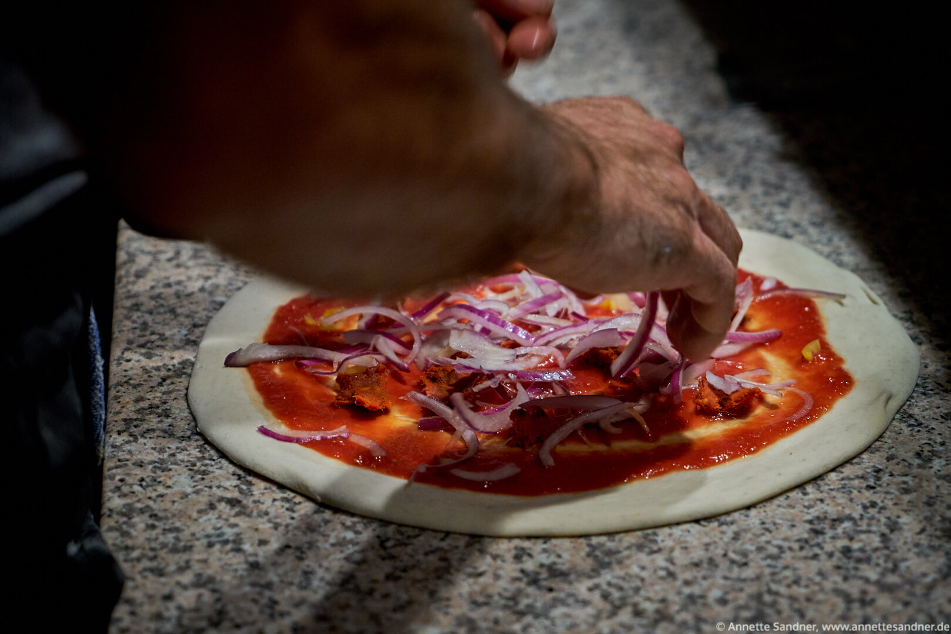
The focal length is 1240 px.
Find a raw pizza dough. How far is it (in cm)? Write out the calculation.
Location: (576, 511)
Edge pixels: (222, 448), (907, 397)
Apparent size = √((907 - 222)² + (448 - 397)²) = 687 px
Real size ≈ 29.8 cm
Distance = focal length · real size / apparent size = 1240 · 29.8 / 687 = 53.8 cm
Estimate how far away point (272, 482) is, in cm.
53.3
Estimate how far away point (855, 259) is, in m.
0.698
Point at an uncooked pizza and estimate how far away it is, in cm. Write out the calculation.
Location: (549, 397)
Edge pixels: (195, 409), (914, 380)
Apparent size = √((914 - 195)² + (409 - 380)²) = 720 px
Real size ≈ 33.2 cm
Distance = focal length · real size / apparent size = 1240 · 33.2 / 720 = 57.2 cm
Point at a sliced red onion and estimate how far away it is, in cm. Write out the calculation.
Location: (277, 354)
Edge pixels: (225, 357), (345, 354)
Apparent size = √((345 - 225)² + (357 - 354)²) = 120 px
Real size ≈ 5.9 cm
Distance = focal length · real size / apparent size = 1240 · 5.9 / 120 = 61.0 cm
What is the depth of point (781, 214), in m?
0.753
